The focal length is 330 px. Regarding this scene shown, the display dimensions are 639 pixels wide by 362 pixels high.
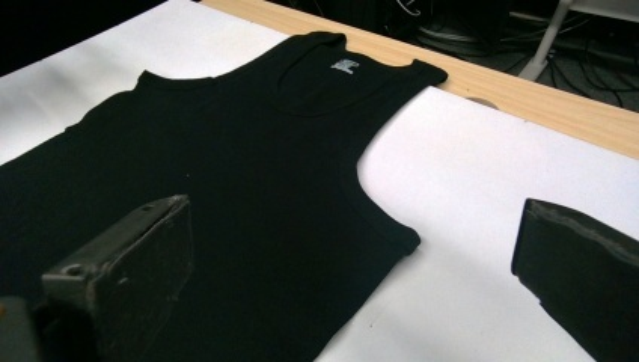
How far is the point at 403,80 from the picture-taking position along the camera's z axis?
36.0 centimetres

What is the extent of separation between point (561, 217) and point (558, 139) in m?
0.27

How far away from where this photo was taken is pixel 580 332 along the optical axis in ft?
0.24

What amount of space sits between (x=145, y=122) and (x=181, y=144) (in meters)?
0.07

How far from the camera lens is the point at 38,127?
1.262 ft

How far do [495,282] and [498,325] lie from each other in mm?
27

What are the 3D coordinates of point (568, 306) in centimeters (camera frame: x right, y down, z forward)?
(5.7, 2.9, 7.5)

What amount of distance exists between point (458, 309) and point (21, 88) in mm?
590

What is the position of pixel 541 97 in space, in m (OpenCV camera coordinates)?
(0.246, -0.093, 0.360)

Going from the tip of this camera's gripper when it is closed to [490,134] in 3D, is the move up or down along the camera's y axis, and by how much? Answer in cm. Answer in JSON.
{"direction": "up", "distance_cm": 4.9}

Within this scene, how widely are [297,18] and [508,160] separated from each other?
408 mm

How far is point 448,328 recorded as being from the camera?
20.3cm

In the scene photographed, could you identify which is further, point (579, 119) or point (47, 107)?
point (47, 107)

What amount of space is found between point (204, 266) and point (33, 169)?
0.782ft

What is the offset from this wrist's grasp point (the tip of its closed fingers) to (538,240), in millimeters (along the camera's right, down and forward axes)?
(46, 8, -31)

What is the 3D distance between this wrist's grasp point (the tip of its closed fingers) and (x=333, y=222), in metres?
0.15

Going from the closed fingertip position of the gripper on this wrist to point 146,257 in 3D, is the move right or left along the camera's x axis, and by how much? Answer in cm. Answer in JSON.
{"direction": "left", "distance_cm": 4.4}

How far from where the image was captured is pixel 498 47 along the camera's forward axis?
1523 mm

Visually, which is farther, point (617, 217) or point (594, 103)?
point (594, 103)

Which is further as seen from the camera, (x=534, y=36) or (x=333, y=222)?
(x=534, y=36)

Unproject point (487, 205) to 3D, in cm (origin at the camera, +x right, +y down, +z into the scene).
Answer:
(13.1, 1.9, 25.4)

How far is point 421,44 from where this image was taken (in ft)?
5.34

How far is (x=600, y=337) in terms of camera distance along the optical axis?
2.69 inches

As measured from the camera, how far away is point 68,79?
44.9 cm

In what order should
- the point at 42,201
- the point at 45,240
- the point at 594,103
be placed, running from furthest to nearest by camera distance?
the point at 594,103 > the point at 42,201 > the point at 45,240

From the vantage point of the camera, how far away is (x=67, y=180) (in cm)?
31.9

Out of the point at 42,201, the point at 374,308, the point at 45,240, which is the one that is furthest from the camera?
the point at 42,201
